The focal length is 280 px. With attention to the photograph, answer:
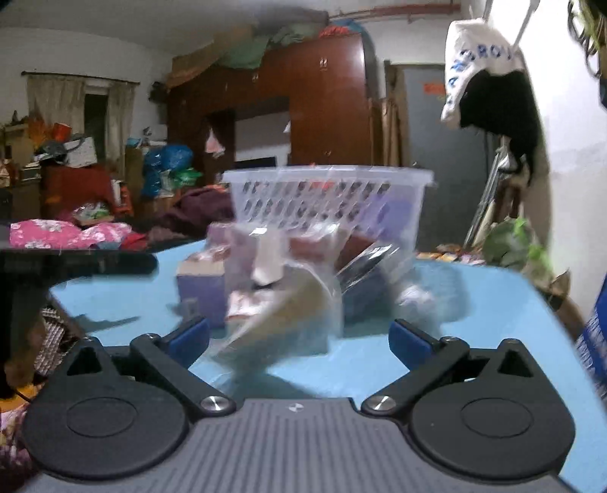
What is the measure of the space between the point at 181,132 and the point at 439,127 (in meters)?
3.070

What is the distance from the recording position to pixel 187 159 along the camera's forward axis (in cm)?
308.8

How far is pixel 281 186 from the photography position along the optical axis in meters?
0.345

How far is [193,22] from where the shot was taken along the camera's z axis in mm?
2657

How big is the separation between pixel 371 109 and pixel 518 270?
2040 mm

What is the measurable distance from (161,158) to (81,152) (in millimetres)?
1045

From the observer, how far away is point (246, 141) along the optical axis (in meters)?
3.447

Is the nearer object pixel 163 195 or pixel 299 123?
pixel 299 123

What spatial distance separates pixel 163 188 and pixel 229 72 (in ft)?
5.213

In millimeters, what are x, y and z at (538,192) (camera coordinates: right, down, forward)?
(1094, -284, 933)

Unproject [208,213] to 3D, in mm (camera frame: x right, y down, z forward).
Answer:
(-370, -161, 1089)

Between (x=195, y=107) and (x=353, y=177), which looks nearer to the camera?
(x=353, y=177)

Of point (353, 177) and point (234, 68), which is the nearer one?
point (353, 177)

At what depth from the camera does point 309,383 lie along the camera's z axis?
0.524 feet

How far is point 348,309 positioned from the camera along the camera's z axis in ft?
0.779

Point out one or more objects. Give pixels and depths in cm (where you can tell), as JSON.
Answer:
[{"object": "clear wrapped packet", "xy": [288, 311]}, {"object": "purple box", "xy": [205, 284], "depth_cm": 20.6}]

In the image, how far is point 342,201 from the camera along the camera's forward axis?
319mm

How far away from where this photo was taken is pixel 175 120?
3246mm
